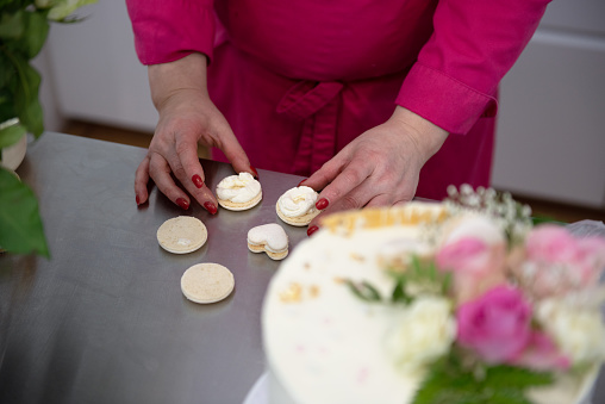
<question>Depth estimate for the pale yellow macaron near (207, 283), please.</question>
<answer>81.2 centimetres</answer>
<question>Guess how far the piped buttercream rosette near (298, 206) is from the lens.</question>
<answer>88.4 centimetres</answer>
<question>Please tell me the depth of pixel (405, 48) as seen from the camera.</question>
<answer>101.5 centimetres</answer>
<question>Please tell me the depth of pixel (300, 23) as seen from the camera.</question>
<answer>98.8 centimetres</answer>
